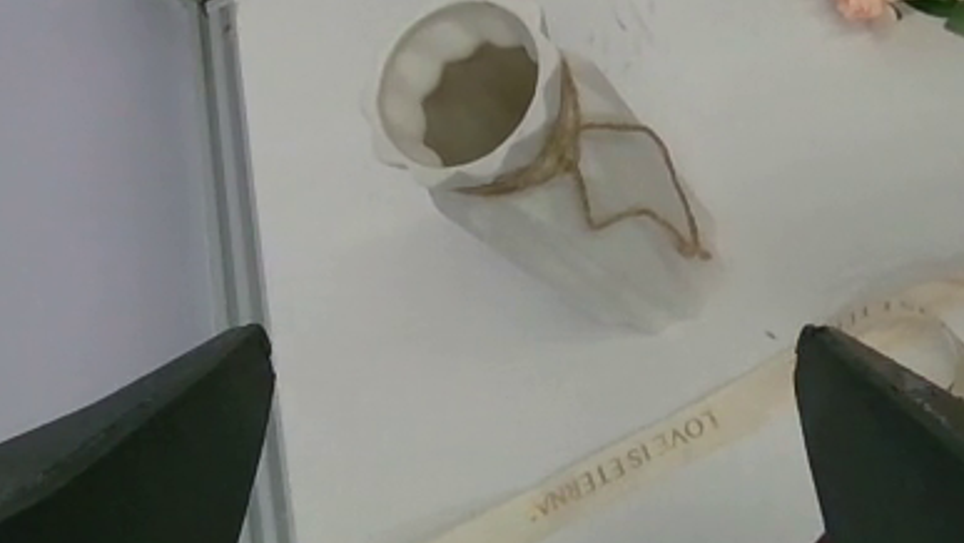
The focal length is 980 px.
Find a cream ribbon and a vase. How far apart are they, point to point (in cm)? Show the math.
Cream ribbon: pixel (910, 317), depth ~ 46.9 cm
Vase: pixel (526, 148), depth ~ 30.6 cm
Offset in the image plane ~ 19.4 cm
Depth offset = 46.9 - 30.6 = 16.3 cm
Straight-line distance = sqrt(offset in the image plane**2 + depth offset**2) = sqrt(19.4**2 + 16.3**2) = 25.3 cm
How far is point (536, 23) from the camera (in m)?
0.31
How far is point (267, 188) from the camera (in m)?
0.64
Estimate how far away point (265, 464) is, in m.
0.60
